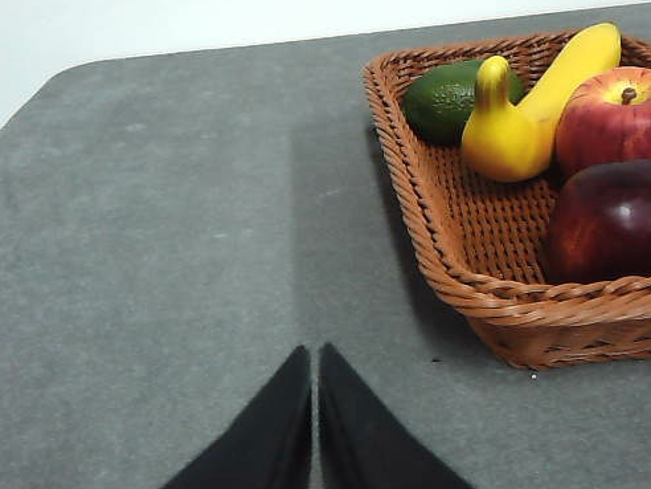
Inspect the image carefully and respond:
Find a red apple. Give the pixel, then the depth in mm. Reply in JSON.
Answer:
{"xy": [627, 117], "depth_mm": 303}

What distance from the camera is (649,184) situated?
254 mm

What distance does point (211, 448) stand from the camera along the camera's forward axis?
0.084 m

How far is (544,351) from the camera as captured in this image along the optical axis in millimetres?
252

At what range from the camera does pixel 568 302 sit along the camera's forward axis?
0.214 meters

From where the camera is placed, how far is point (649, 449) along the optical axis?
9.20 inches

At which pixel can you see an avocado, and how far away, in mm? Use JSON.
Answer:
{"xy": [453, 97], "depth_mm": 395}

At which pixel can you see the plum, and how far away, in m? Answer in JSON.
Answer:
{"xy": [622, 223], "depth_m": 0.250}

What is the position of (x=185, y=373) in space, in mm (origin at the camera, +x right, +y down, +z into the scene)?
(-66, 60, 285)

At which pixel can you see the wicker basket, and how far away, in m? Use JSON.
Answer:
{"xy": [506, 297], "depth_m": 0.220}

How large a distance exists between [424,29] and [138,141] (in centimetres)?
37.3

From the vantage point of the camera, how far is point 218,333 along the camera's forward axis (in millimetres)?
305

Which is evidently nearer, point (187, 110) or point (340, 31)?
point (187, 110)

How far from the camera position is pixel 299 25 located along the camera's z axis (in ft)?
2.285

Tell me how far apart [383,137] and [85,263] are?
0.639ft

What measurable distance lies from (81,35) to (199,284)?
482 mm

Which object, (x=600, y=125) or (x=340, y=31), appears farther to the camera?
(x=340, y=31)

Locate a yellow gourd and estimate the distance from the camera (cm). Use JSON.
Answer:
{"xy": [502, 131], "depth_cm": 32.0}

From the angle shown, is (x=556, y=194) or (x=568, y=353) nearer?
(x=568, y=353)

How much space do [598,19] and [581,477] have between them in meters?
0.595

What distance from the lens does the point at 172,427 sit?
260mm

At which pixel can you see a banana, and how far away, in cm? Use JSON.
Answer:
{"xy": [572, 64], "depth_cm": 38.6}

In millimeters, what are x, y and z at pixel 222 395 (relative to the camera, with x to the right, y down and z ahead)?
(-46, 68, 273)
